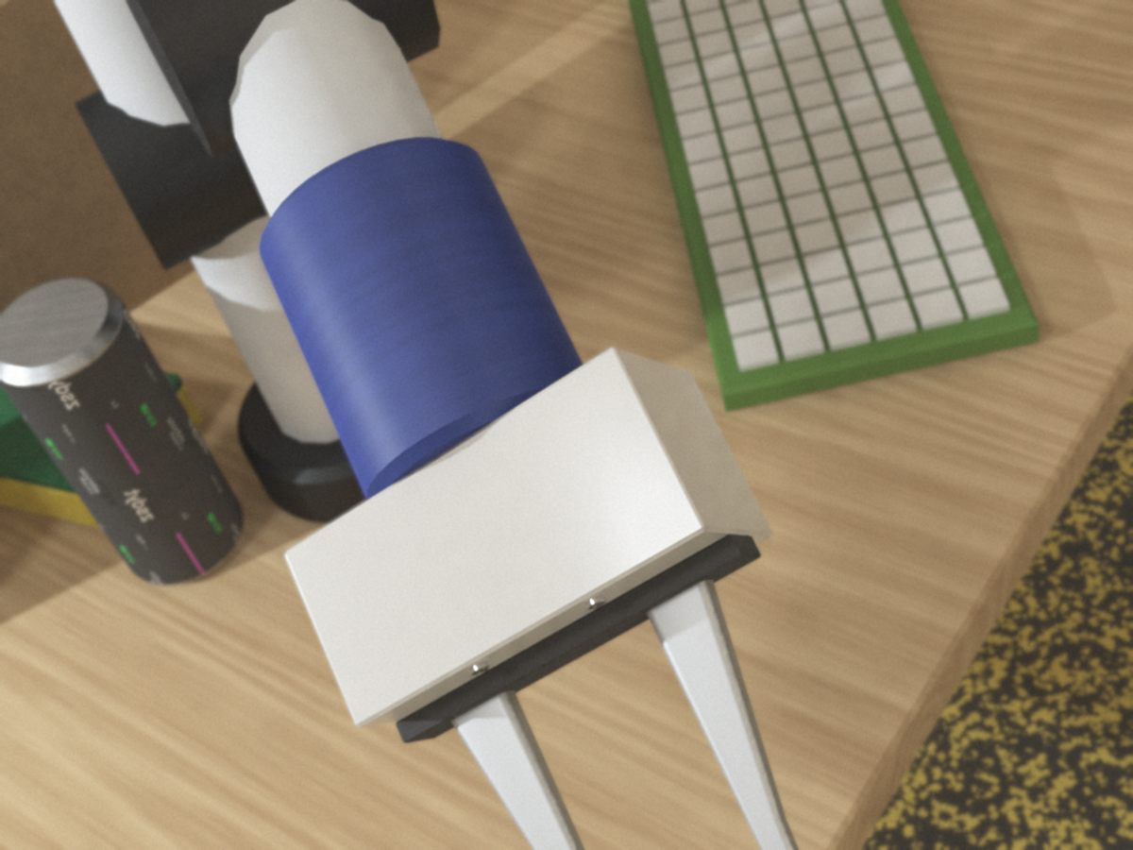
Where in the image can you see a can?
[117, 430]

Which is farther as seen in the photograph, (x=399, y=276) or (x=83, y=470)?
(x=83, y=470)

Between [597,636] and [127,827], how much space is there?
0.973 ft

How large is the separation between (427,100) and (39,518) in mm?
299

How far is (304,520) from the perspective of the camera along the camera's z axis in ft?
2.263

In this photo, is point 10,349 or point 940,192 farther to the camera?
point 940,192

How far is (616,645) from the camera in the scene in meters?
0.617

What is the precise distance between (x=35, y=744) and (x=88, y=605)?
0.065 m

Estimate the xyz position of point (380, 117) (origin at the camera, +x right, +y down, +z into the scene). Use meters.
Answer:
(-0.047, -0.078, 0.417)

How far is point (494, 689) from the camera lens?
39.8 centimetres

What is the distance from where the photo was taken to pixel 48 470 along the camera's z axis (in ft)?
2.288

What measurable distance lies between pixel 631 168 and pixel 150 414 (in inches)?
11.15

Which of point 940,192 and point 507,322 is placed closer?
point 507,322

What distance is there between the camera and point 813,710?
0.581 meters

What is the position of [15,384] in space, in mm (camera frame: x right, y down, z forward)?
(-197, -14, 587)

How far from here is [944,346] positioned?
662 millimetres

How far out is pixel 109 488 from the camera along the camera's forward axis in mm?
628

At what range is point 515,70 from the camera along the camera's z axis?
0.864m
